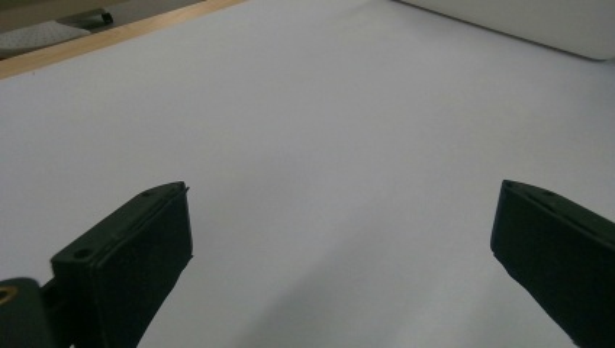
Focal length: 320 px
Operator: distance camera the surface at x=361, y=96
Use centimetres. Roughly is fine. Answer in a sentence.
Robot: The surface at x=361, y=96 appears at a camera distance of 26 centimetres.
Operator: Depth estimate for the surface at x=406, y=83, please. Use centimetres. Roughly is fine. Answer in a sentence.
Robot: The distance between the lens and the surface at x=406, y=83 is 27 centimetres.
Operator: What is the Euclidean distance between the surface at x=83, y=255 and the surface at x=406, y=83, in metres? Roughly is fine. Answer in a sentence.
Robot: The segment joining the surface at x=83, y=255 and the surface at x=406, y=83 has a length of 0.27 metres.
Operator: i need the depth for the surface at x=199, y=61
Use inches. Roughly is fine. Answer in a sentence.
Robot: The camera is separated from the surface at x=199, y=61 by 12 inches.
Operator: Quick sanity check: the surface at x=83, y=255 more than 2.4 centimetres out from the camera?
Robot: Yes.
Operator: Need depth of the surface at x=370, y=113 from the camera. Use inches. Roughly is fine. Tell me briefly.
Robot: The surface at x=370, y=113 sits 10 inches from the camera.
